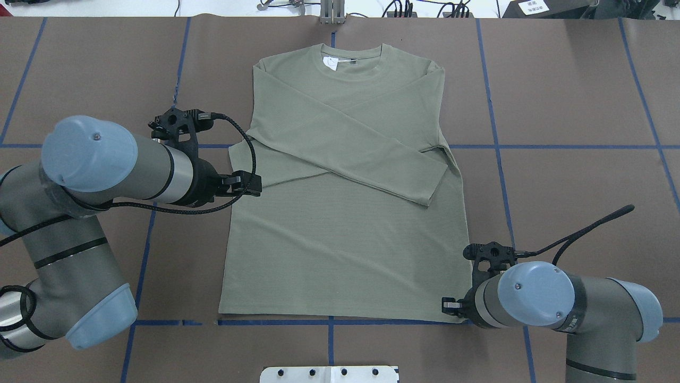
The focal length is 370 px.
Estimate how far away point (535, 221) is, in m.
0.832
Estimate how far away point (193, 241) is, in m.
0.815
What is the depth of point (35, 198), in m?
0.395
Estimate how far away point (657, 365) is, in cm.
73.5
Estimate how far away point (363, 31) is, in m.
1.028
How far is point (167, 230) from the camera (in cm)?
82.4
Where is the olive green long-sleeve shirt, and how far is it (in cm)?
(349, 183), 86.5 cm
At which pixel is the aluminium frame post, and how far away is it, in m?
(332, 11), 0.991 m
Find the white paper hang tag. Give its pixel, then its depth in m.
(330, 61), 0.980 m
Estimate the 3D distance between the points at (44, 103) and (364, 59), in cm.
81.9
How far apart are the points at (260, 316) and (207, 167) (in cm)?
36.8
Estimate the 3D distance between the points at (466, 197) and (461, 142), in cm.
14.1
